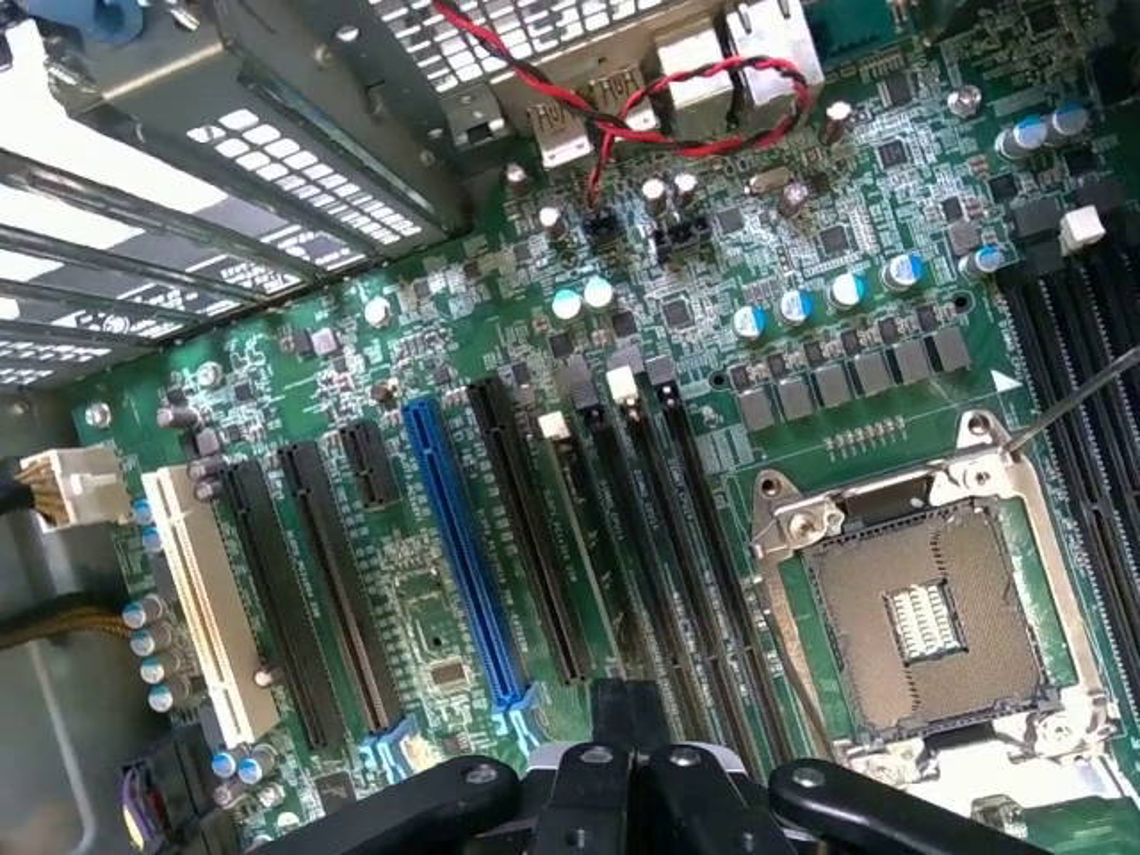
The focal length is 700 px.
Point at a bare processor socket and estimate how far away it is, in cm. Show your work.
Pixel: (918, 615)
Edges: (895, 522), (958, 726)
Apparent span = sqrt((958 - 895)^2 + (726 - 522)^2) = 214 px
Physical span: about 5.8 cm
Depth = focal length * physical span / apparent span = 700 * 5.8 / 214 = 19.0 cm
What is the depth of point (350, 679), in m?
0.21
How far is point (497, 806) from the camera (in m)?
0.09
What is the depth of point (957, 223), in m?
0.18
